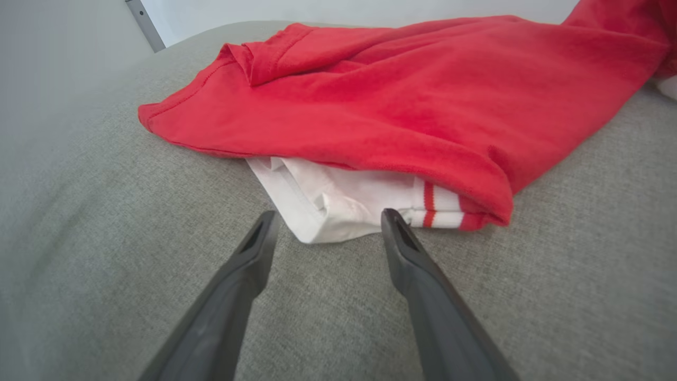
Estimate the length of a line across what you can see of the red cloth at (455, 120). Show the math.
Actual size ≈ 27.9 cm
Edges: (175, 143), (620, 107)
Size in pixels = √((620 - 175)² + (143 - 107)²) = 446 px
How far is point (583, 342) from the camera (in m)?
0.080
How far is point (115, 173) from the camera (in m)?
0.194
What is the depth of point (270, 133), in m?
0.158
